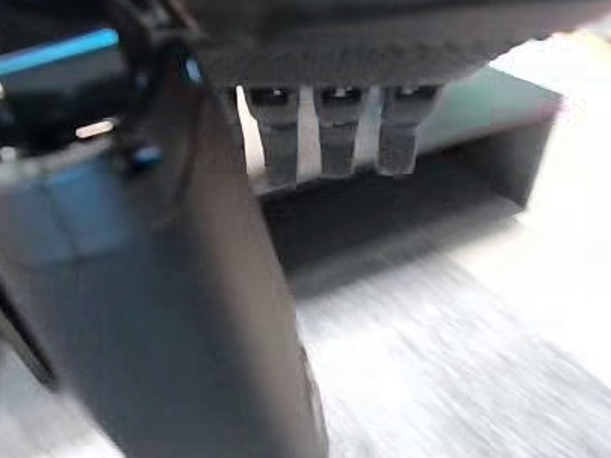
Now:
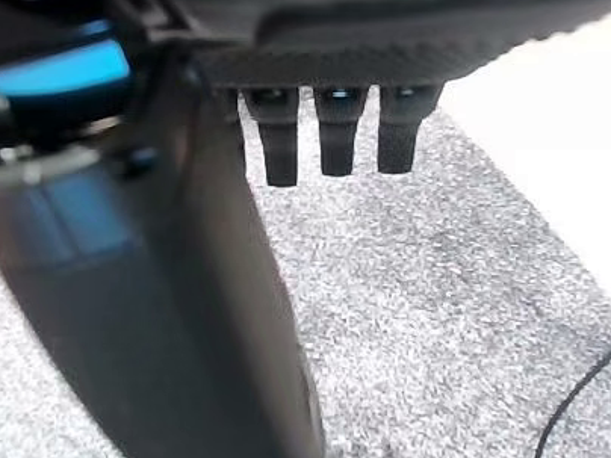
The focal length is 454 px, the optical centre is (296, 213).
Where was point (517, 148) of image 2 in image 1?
[604, 337]
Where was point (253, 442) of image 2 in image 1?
on the gripper
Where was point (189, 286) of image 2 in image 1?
on the gripper
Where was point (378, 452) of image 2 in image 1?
out of view
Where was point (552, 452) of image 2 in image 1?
out of view
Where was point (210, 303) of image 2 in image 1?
on the gripper
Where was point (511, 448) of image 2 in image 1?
out of view
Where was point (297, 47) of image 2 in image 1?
on the gripper
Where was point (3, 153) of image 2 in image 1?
on the gripper
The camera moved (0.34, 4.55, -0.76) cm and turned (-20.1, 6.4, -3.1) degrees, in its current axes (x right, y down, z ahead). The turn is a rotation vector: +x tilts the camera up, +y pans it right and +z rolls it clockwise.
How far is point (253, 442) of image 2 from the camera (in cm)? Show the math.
In image 1: it moves with the camera, so can't triangulate
Estimated depth ~ 8.2 cm
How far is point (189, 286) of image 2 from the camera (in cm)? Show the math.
In image 1: it moves with the camera, so can't triangulate
Estimated depth ~ 6.6 cm
